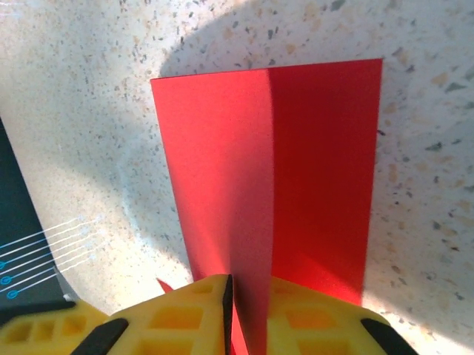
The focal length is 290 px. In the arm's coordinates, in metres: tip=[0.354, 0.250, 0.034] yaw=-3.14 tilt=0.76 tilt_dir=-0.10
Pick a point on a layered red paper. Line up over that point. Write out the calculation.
Layered red paper: pixel (284, 216)
Going straight down, the gripper lands at: (242, 288)
Offset right in the picture ~ 0.005 m
Offset up in the picture ~ 0.024 m
Picture right, in the arm's axes = (cos(yaw), sin(yaw)) = (cos(-3.14), sin(-3.14)) = (-1.000, -0.002)
Picture up, in the arm's axes = (-sin(yaw), cos(yaw)) = (0.002, -1.000)
Move = offset right * picture right + offset up * picture up = 0.005 * (-1.000, -0.002) + 0.024 * (0.002, -1.000) = (-0.005, -0.024) m
Target = tip + move = (0.354, 0.250) + (-0.005, -0.024) = (0.349, 0.226) m
Distance to move = sqrt((-0.005)**2 + (-0.024)**2) = 0.025 m
Lined up before the move (within 0.02 m)? 0.025 >= 0.02, so no
